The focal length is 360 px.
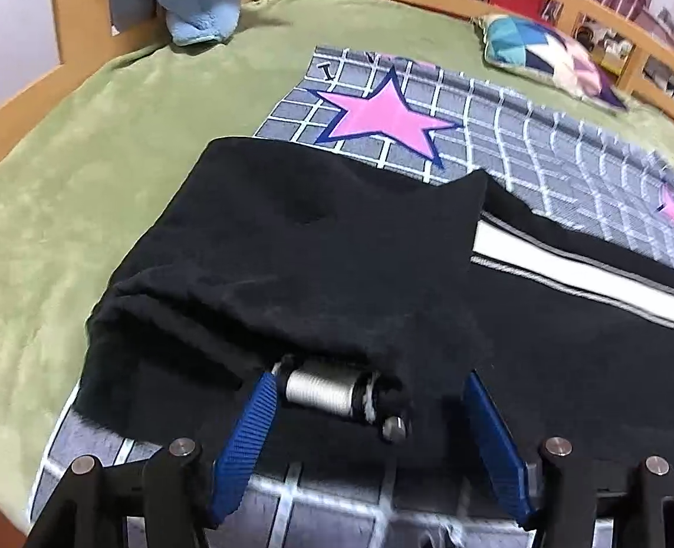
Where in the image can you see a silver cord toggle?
(335,394)

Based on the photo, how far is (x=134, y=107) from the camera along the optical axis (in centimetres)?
36.1

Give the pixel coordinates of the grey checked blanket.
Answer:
(523, 132)

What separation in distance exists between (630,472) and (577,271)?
221 mm

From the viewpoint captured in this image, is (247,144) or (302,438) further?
(247,144)

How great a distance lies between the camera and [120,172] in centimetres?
28.0

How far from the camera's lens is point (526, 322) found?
205mm

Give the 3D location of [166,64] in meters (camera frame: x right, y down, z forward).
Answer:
(-0.269, -0.320, 0.446)

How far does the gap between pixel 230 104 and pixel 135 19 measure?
36.7 cm

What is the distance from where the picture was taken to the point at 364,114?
0.374 metres

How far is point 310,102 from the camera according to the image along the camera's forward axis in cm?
38.0

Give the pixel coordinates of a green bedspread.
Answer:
(52, 203)

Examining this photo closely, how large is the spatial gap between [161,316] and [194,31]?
555 millimetres

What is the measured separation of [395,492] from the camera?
0.148 metres

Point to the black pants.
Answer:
(582, 344)

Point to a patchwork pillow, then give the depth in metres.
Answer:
(547,49), 0.581 metres

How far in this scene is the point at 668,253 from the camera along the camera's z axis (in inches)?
12.03

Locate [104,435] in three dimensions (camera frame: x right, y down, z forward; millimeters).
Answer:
(-122, 81, 145)

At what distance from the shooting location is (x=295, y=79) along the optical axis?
431 millimetres

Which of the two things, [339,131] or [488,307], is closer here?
[488,307]

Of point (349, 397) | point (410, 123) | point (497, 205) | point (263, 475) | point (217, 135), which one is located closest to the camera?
point (349, 397)

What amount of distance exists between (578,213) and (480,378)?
0.317 meters
